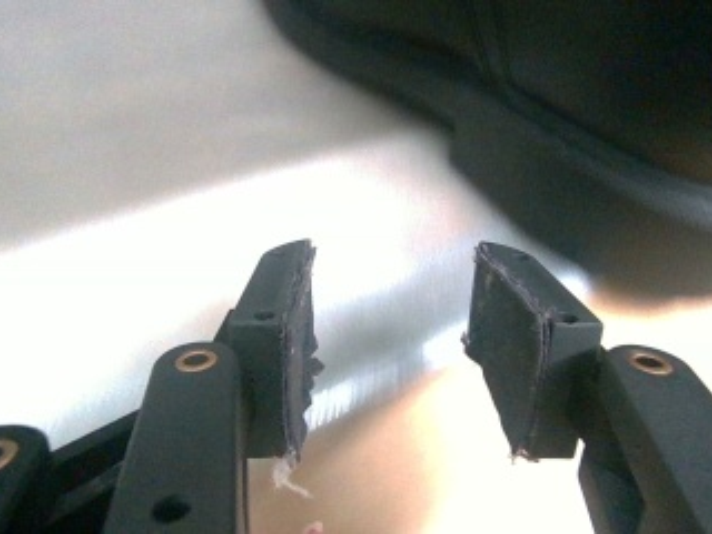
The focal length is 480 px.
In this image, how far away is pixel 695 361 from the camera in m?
0.15

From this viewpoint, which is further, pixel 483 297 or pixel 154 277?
pixel 154 277

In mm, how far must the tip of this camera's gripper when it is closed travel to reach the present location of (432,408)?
42

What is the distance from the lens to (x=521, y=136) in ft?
0.48

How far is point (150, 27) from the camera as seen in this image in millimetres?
200

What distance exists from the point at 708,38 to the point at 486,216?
7.6 centimetres

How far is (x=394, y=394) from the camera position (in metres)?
0.13

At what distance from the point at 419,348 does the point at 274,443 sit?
2.71 inches

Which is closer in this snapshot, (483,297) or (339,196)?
(483,297)

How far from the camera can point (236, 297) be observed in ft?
0.46

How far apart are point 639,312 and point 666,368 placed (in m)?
0.10

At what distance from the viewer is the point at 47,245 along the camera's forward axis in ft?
0.47

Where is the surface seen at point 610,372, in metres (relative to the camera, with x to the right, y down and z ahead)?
(0.036, 0.015, 0.069)

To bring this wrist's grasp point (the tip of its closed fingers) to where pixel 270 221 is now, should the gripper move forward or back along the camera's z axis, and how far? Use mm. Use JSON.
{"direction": "forward", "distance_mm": 44}

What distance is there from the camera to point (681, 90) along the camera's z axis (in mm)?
111

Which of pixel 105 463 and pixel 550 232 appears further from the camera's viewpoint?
pixel 550 232

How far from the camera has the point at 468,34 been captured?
0.15m

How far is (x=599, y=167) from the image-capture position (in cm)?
13.3

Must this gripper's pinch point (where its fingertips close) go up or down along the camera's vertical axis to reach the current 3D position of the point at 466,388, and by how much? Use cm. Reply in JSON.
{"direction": "down", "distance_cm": 3.1}

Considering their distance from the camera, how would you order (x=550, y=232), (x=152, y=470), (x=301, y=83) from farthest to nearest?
(x=301, y=83) → (x=550, y=232) → (x=152, y=470)

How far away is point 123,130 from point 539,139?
0.14m

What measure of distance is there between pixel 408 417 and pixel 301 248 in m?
0.06

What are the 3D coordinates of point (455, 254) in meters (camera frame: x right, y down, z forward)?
(0.032, -0.004, 0.156)

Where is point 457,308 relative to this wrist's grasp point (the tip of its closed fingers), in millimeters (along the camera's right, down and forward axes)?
(22, 10, 34)

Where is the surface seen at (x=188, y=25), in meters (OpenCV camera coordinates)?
(-0.071, -0.102, 0.203)

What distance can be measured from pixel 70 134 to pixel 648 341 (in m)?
0.20

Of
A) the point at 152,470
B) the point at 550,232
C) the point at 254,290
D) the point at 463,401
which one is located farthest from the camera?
the point at 550,232
